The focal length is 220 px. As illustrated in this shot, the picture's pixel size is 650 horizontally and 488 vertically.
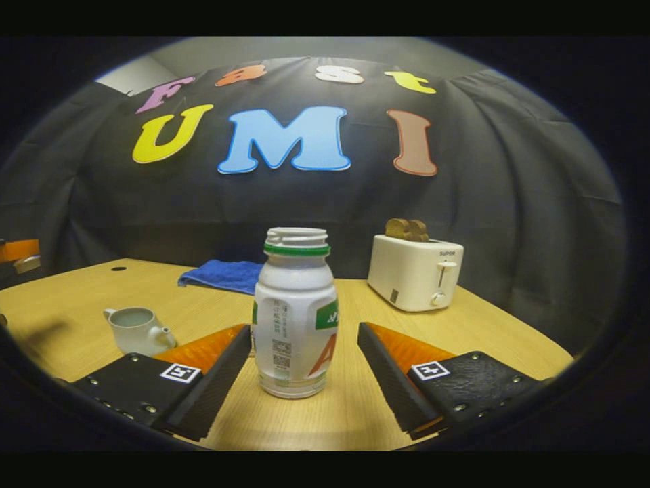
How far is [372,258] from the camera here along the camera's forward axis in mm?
508

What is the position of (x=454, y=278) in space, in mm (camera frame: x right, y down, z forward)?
(237, 69, 338)

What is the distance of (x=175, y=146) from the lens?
0.506 m

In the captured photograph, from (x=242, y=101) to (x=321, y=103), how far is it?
257 mm

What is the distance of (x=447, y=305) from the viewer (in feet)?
1.160

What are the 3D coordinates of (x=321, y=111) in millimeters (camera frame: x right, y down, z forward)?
(1, -435, 519)

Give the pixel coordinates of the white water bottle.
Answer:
(294, 318)

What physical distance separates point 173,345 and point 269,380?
12.2 centimetres

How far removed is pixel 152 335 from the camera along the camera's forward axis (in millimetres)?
138

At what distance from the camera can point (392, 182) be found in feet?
1.793

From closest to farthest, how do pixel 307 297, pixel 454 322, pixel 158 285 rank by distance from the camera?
pixel 307 297, pixel 454 322, pixel 158 285

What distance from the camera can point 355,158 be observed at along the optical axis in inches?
21.27

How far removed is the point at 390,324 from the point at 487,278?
0.474m

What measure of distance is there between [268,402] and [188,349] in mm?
102

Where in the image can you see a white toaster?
(415, 271)

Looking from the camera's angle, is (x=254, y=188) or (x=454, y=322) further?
(x=254, y=188)

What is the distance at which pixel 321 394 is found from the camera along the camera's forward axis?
6.01 inches

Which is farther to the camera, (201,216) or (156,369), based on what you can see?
(201,216)

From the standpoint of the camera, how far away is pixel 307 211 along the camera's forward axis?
0.563 meters
